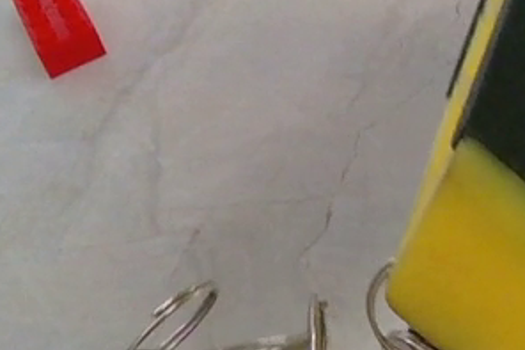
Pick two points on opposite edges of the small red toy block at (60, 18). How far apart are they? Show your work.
Real size: about 3.0 cm
Endpoints: (29, 33), (84, 7)
Apparent size = sqrt((84 - 29)^2 + (33 - 7)^2) = 61 px
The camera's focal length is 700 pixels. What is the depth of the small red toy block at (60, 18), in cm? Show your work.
Depth = focal length * real size / apparent size = 700 * 3.0 / 61 = 34.4 cm
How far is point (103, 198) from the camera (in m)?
0.303
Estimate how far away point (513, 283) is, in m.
0.080
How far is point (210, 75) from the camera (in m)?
0.345
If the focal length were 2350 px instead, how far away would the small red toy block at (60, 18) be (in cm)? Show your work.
Depth = focal length * real size / apparent size = 2350 * 3.0 / 61 = 115.6 cm
